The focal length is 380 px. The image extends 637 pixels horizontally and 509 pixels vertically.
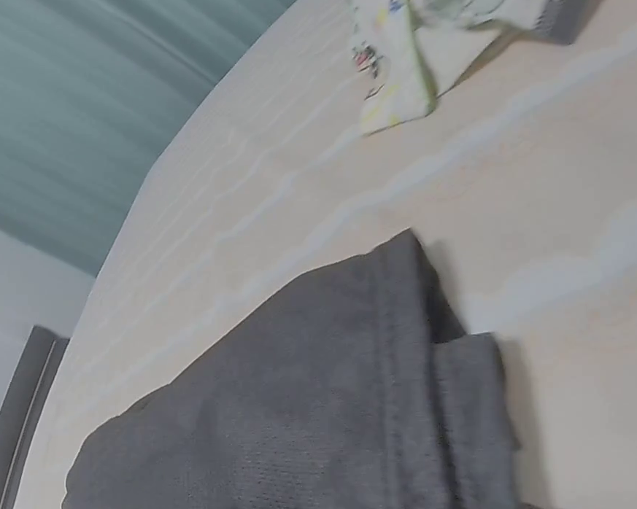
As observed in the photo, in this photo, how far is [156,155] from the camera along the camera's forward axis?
69.47 inches

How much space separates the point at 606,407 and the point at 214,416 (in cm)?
13.0

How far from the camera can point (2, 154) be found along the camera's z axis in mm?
1652

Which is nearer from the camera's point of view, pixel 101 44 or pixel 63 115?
pixel 101 44

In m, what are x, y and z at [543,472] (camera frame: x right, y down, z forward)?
(0.052, 0.047, 0.069)

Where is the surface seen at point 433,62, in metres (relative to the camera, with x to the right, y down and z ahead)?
(0.057, -0.097, 0.181)

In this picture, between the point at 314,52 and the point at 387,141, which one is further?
the point at 314,52

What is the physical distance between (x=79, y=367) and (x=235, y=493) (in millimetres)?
611

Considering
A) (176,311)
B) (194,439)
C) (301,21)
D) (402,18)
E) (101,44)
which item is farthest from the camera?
(101,44)

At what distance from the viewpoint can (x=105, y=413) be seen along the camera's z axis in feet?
1.082

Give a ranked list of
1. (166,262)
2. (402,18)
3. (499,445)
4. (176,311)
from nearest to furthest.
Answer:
(499,445)
(402,18)
(176,311)
(166,262)

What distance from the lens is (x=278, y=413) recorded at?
116mm

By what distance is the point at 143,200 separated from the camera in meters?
0.977

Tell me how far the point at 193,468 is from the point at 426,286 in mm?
112

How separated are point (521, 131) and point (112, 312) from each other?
0.584 m

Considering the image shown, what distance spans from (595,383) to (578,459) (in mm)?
18

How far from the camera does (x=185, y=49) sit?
1415 millimetres

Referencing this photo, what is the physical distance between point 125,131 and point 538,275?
6.304 feet

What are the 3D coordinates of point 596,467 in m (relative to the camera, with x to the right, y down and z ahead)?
(0.061, 0.043, 0.062)

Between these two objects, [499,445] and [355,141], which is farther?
[355,141]

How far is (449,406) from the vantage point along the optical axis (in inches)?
3.31

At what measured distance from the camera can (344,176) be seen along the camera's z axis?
0.693 feet

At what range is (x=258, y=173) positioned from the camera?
1.065ft
